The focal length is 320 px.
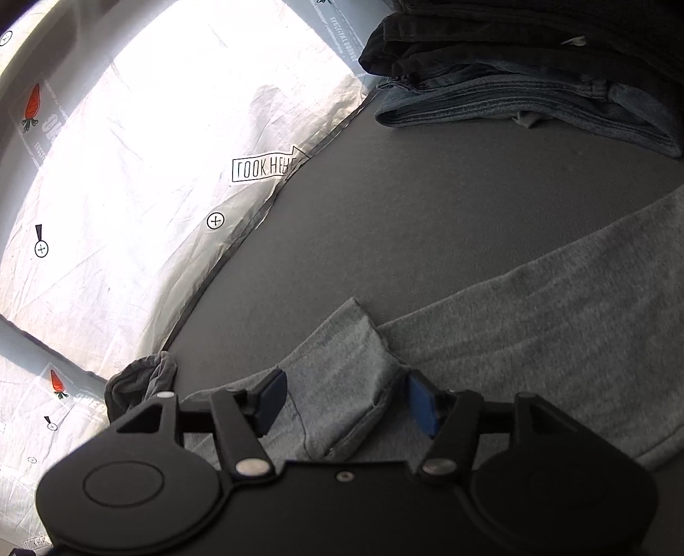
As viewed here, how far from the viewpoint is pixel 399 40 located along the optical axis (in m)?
0.206

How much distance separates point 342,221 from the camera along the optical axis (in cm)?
30.5

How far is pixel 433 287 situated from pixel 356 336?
5.8cm

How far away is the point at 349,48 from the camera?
405mm

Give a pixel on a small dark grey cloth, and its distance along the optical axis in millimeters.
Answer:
(137, 381), 433 millimeters

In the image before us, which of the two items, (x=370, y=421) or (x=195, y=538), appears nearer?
(x=195, y=538)

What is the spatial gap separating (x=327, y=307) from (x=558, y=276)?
16.9cm

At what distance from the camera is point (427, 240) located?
0.711 feet

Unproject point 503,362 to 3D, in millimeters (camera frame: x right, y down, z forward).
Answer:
(73, 31, 137)

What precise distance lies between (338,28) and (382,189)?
34.4 cm

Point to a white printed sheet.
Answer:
[150,171]

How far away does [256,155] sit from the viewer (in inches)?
17.85

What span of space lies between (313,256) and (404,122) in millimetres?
190

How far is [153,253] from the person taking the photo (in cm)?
43.9

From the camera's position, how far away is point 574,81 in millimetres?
145

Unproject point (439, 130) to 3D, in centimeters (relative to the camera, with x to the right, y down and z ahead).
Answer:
(9.1, -16.8, 28.1)

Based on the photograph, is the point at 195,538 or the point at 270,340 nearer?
the point at 195,538

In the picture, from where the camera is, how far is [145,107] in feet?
1.082
